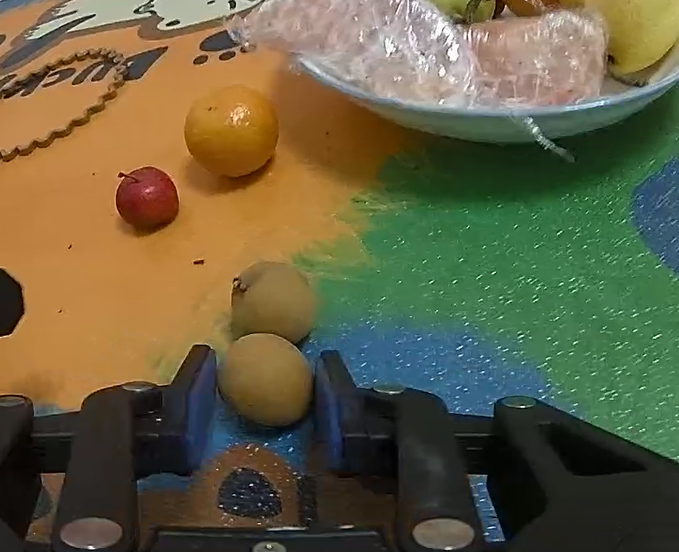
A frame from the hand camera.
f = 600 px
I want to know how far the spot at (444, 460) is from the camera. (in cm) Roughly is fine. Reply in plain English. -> The distance from the camera to the spot at (444, 460) is 8 cm.
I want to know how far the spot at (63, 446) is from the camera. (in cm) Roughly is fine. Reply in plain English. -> The camera sees the spot at (63, 446) at a depth of 9 cm.
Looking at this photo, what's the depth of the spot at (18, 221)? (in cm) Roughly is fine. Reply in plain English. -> Along the camera's viewing axis, the spot at (18, 221) is 27 cm out.
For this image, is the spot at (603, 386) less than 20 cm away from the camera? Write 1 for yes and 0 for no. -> 1
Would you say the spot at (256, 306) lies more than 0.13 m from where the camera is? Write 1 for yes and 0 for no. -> 1
